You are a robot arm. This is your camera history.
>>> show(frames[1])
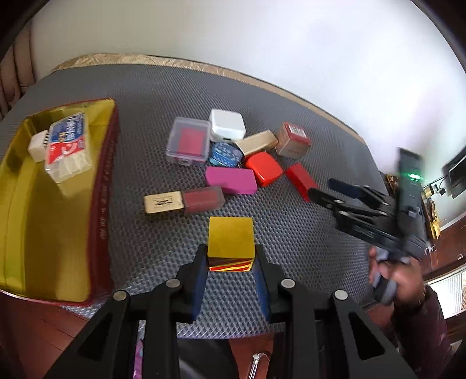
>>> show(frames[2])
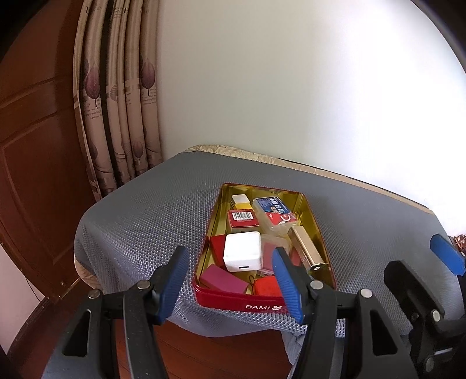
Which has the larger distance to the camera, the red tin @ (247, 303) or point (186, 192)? point (186, 192)
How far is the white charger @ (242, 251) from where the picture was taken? about 22.4 cm
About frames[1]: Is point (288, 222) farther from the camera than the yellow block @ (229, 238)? yes
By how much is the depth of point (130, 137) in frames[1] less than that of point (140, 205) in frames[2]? 16.3 cm
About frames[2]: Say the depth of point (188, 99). about 67.9 cm
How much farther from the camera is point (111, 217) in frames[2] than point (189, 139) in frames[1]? 12.3 cm
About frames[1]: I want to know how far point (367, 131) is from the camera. about 55.4 cm
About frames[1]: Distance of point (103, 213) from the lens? about 13.7 cm
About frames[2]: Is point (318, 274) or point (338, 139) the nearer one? point (318, 274)
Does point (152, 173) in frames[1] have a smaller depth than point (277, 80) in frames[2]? yes
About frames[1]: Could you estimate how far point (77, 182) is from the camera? about 15.0 cm
